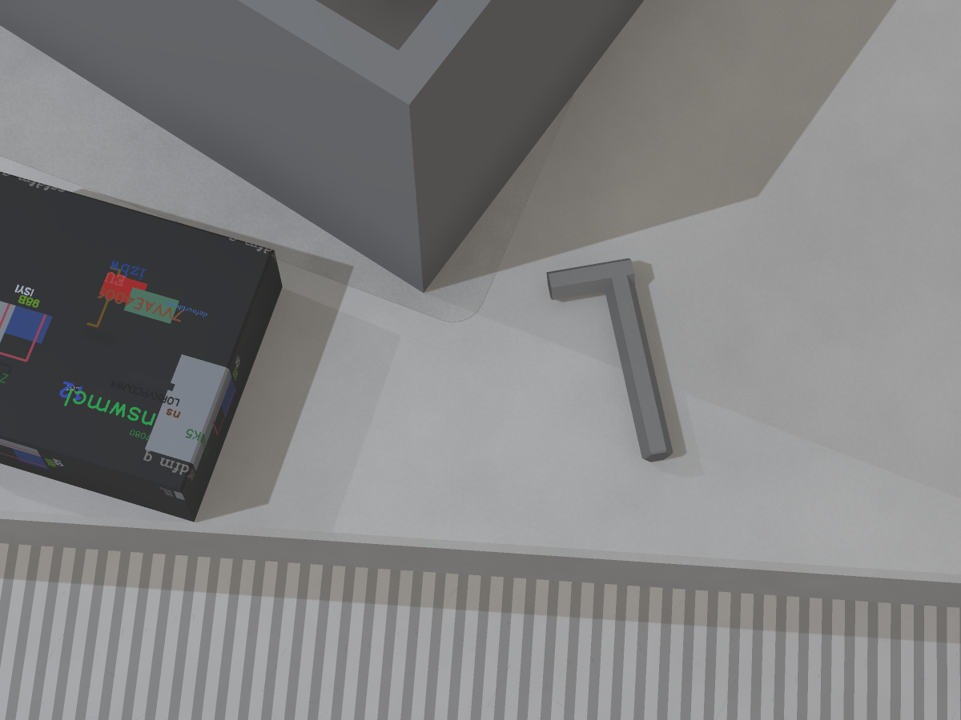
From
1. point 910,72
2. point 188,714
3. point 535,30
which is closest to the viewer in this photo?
point 535,30

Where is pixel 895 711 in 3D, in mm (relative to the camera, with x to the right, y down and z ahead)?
(292, 247, 1577)

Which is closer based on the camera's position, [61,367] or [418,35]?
[418,35]

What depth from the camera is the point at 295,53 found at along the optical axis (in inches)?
22.66

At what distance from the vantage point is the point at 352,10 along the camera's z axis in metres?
0.702

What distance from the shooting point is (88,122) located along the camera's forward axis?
692 mm

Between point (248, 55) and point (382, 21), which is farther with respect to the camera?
point (382, 21)

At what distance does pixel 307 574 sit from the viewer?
1.616m

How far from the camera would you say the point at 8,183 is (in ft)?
2.142

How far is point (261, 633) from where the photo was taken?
1.601 m

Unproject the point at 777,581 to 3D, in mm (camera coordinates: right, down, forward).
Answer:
(86, 64, 650)

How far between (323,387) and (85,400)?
0.235 ft

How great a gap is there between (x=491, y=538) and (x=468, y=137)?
4.54 inches

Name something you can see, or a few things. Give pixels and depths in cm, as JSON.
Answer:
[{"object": "hex key", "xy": [627, 344], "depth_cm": 65.5}]

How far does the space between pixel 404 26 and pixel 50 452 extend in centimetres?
17.9

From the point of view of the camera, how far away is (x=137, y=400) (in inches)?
24.73

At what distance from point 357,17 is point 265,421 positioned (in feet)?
0.444

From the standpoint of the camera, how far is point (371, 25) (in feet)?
2.296
